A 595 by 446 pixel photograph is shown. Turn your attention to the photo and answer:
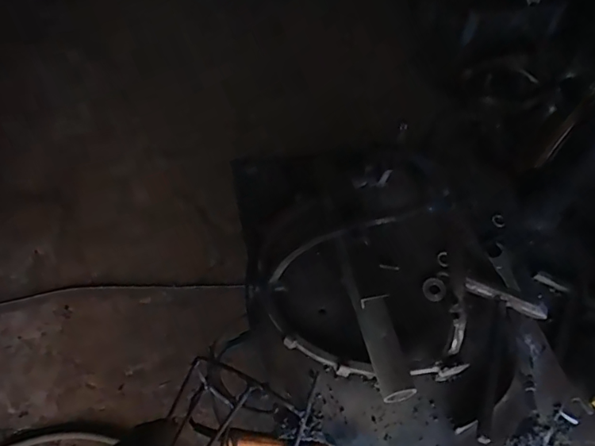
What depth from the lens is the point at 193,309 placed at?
141.4 centimetres

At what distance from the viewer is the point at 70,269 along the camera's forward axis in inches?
58.53

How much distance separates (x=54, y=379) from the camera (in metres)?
1.32

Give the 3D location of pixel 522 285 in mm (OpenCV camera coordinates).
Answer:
(270, 75, 597)

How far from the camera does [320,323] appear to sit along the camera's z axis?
548 millimetres

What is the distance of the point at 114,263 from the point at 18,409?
45.8 centimetres

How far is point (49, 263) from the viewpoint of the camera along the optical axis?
4.882 ft

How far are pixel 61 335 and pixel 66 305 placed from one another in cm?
8.2

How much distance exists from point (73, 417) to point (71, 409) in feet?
0.07

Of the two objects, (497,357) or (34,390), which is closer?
(497,357)

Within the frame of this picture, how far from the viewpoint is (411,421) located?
0.48m

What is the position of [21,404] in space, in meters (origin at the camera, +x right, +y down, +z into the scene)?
(-0.705, 0.463, 1.270)

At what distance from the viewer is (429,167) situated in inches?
27.87

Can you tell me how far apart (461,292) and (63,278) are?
1319 millimetres

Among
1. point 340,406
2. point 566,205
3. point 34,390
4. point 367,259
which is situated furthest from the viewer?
point 34,390

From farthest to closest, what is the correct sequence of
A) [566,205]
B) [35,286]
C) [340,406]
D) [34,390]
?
[35,286] → [34,390] → [566,205] → [340,406]

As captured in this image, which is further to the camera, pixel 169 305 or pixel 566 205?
pixel 169 305

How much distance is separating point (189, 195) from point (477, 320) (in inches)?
47.20

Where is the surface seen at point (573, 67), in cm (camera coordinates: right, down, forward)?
(83.0, -46.7, 149.6)

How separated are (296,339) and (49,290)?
1.19 m

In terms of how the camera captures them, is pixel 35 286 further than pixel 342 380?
Yes

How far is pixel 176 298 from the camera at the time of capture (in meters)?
1.44

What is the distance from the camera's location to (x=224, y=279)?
155.9 centimetres
